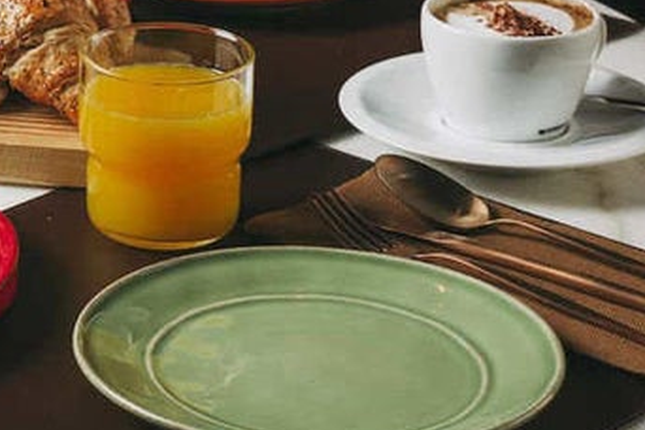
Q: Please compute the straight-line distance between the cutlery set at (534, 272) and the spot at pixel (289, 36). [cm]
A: Close to 33.8 centimeters.
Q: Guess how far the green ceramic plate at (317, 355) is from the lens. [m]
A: Depth: 1.316 meters.
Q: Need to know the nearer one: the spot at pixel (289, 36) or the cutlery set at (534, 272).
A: The cutlery set at (534, 272) is closer to the camera.
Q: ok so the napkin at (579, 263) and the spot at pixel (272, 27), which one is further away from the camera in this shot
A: Probably the spot at pixel (272, 27).
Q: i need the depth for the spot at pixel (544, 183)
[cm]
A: 150.4 centimeters, roughly.
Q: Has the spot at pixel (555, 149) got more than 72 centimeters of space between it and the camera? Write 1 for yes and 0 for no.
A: 1
